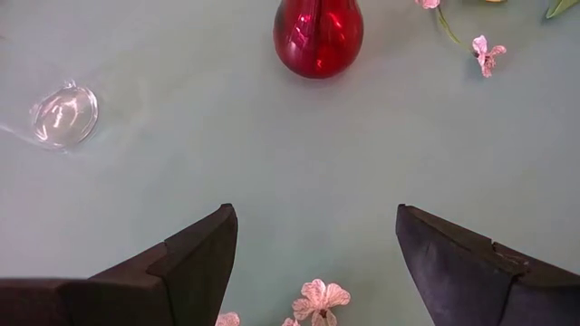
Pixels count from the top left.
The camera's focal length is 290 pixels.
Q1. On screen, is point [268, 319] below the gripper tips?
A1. Yes.

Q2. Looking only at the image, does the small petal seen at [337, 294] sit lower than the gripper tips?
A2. Yes.

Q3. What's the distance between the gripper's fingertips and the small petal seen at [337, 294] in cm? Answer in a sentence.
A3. The gap between the jaw tips and the small petal seen at [337, 294] is about 11.0 centimetres.

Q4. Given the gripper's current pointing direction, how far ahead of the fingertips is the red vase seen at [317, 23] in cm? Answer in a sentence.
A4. Looking down the gripper's axis, the fingertips are behind the red vase seen at [317, 23] by 12.3 centimetres.

